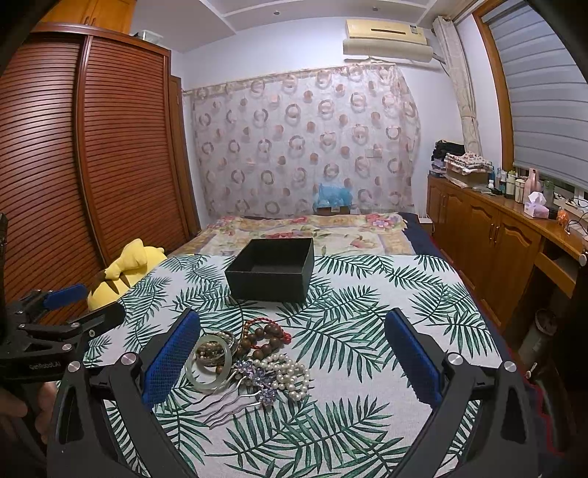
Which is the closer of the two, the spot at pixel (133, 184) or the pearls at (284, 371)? Going with the pearls at (284, 371).
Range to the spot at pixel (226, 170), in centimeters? Looks like 221.8 cm.
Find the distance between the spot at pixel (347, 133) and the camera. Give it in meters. 1.913 m.
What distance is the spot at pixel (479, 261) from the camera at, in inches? Roughly 44.0 in from the viewpoint.
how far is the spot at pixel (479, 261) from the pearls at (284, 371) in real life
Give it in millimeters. Best guess: 1526 mm.
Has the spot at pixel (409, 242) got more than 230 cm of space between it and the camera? No.
